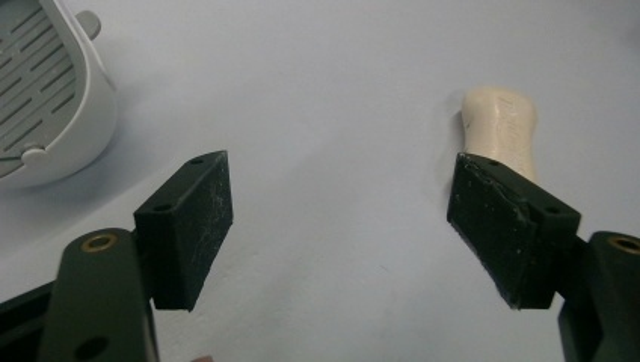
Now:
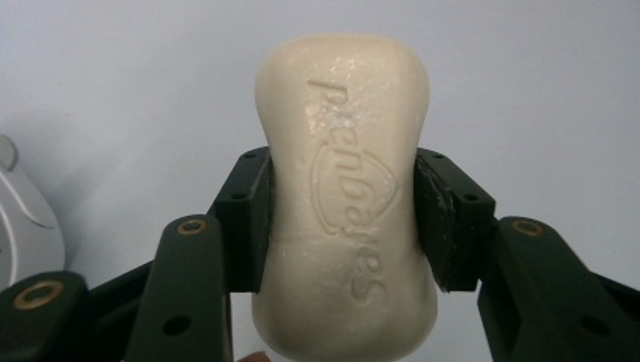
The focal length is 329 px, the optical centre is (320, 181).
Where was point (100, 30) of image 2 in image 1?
out of view
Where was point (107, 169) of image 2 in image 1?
[161, 83]
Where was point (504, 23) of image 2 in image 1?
[494, 35]
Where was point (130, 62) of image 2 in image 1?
[195, 13]
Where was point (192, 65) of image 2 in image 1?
[245, 23]
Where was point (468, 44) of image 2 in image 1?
[466, 44]
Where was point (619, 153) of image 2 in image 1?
[585, 136]
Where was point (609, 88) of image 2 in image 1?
[574, 91]
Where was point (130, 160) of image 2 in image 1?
[182, 80]
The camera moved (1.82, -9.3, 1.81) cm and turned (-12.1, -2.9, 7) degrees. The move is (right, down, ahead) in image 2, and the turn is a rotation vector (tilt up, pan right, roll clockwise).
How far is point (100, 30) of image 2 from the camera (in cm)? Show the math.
Same point in image 1: out of view, so can't triangulate
Estimated depth ≈ 21.3 cm
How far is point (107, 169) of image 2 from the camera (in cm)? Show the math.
Same point in image 1: (161, 83)
Lens distortion: small
Corrected for the turn = (161, 83) rotated by (12.1, 2.9, -7) degrees = (153, 26)
Parallax in y = 26 − 169 = -143 px
Pixels from centre = 26 − 181 = -155 px
Depth = (focal length × move down − pixels from centre × move ahead) ÷ parallax = (329 × (-9.3) − (-155) × 1.81) ÷ (-143) = (-3059.7 − (-280.55)) ÷ (-143) = -2779.15 ÷ (-143) = 19.4 cm
